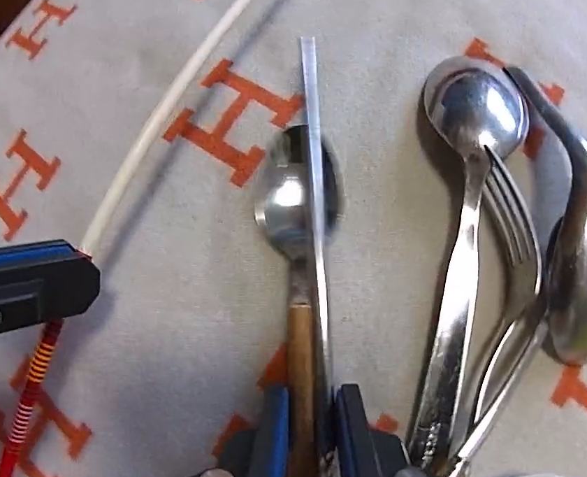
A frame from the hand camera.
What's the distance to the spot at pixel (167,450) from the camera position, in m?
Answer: Maybe 0.122 m.
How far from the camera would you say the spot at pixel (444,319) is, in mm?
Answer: About 119 mm from the camera.
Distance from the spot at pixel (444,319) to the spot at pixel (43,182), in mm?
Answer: Around 169 mm, point to point.
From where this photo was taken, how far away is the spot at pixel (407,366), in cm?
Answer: 12.0 cm.
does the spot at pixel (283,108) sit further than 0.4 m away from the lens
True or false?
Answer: False
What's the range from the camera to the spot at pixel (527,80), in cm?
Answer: Somewhere near 14.1 cm.
